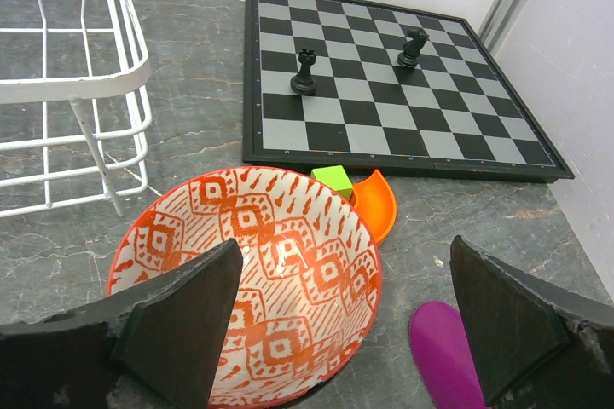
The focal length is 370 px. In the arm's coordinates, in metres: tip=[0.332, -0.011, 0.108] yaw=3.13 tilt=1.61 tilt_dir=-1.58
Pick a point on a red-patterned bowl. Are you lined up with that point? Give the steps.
Red-patterned bowl: pixel (309, 294)
Where the gripper would land if lowered vertically: (318, 310)
Gap right in the image ≈ -0.005 m
Gap up in the image ≈ 0.011 m
Image right, in the arm's axes = (cos(yaw), sin(yaw)) = (cos(3.13), sin(3.13)) = (-1.000, 0.012)
Image up, in the arm's axes = (-sin(yaw), cos(yaw)) = (-0.012, -1.000)
Move = gap right × image right + gap up × image up = -0.005 × (-1.000, 0.012) + 0.011 × (-0.012, -1.000) = (0.005, -0.011) m
New position = tip + move = (0.332, -0.011) + (0.005, -0.011) = (0.337, -0.022) m
Length of the move = √(0.005² + (-0.011)²) = 0.012 m
Lined up (within 0.02 m)? 0.012 < 0.02, so yes
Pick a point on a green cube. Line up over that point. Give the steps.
Green cube: pixel (331, 175)
Where the gripper would land if lowered vertically: (318, 310)
Gap right in the image ≈ 0.006 m
Gap up in the image ≈ 0.114 m
Image right, in the arm's axes = (cos(yaw), sin(yaw)) = (cos(3.13), sin(3.13)) = (-1.000, 0.012)
Image up, in the arm's axes = (-sin(yaw), cos(yaw)) = (-0.012, -1.000)
Move = gap right × image right + gap up × image up = 0.006 × (-1.000, 0.012) + 0.114 × (-0.012, -1.000) = (-0.007, -0.114) m
New position = tip + move = (0.332, -0.011) + (-0.007, -0.114) = (0.325, -0.125) m
Length of the move = √((-0.007)² + (-0.114)²) = 0.114 m
Lined up before moving (within 0.02 m)? 0.114 ≥ 0.02, so no
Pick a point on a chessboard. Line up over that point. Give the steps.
Chessboard: pixel (429, 119)
Where the gripper would land if lowered vertically: (318, 310)
Gap right in the image ≈ 0.100 m
Gap up in the image ≈ 0.212 m
Image right, in the arm's axes = (cos(yaw), sin(yaw)) = (cos(3.13), sin(3.13)) = (-1.000, 0.012)
Image up, in the arm's axes = (-sin(yaw), cos(yaw)) = (-0.012, -1.000)
Move = gap right × image right + gap up × image up = 0.100 × (-1.000, 0.012) + 0.212 × (-0.012, -1.000) = (-0.103, -0.211) m
New position = tip + move = (0.332, -0.011) + (-0.103, -0.211) = (0.229, -0.222) m
Length of the move = √((-0.103)² + (-0.211)²) = 0.235 m
Lined up before moving (within 0.02 m)? 0.235 ≥ 0.02, so no
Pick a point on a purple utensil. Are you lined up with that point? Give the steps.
Purple utensil: pixel (437, 334)
Where the gripper would land if lowered vertically: (318, 310)
Gap right in the image ≈ 0.081 m
Gap up in the image ≈ 0.006 m (as if seen from straight overhead; perspective puts the point's pixel below the landing spot)
Image right, in the arm's axes = (cos(yaw), sin(yaw)) = (cos(3.13), sin(3.13)) = (-1.000, 0.012)
Image up, in the arm's axes = (-sin(yaw), cos(yaw)) = (-0.012, -1.000)
Move = gap right × image right + gap up × image up = 0.081 × (-1.000, 0.012) + 0.006 × (-0.012, -1.000) = (-0.081, -0.005) m
New position = tip + move = (0.332, -0.011) + (-0.081, -0.005) = (0.251, -0.016) m
Length of the move = √((-0.081)² + (-0.005)²) = 0.081 m
Lined up (within 0.02 m)? 0.081 ≥ 0.02, so no
